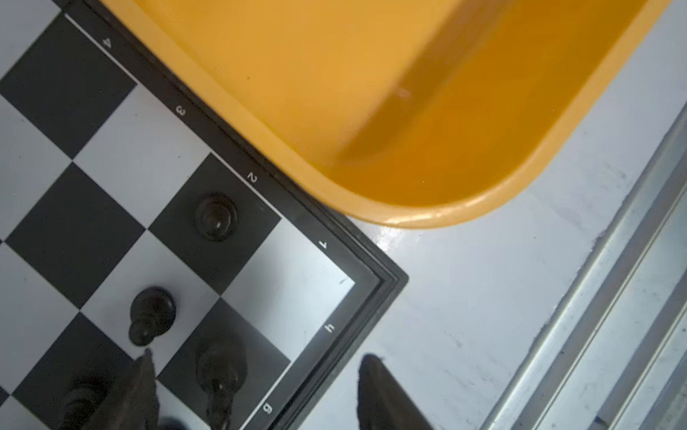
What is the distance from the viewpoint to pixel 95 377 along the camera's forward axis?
0.132 meters

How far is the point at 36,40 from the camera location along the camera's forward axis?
114 mm

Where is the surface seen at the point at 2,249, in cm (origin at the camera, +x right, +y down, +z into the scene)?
(-12.0, 1.3, 11.9)

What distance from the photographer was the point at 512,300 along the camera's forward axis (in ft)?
0.653

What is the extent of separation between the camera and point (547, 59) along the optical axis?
143 mm

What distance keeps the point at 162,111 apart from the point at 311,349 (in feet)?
0.327

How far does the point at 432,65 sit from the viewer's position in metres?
0.175

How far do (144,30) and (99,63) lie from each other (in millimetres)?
53

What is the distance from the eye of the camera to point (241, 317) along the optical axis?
145 millimetres

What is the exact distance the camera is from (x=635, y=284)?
216 mm

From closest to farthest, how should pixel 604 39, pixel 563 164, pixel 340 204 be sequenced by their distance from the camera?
pixel 340 204 → pixel 604 39 → pixel 563 164

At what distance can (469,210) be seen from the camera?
0.373 ft

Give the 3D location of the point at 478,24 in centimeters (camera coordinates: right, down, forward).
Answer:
(5.8, -7.9, 17.9)

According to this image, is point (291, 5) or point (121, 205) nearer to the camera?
point (121, 205)

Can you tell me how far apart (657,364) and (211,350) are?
20.3 centimetres

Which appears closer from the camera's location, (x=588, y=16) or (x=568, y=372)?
(x=588, y=16)

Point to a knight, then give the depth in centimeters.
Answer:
(220, 379), 13.8 centimeters

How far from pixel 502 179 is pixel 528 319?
106 mm
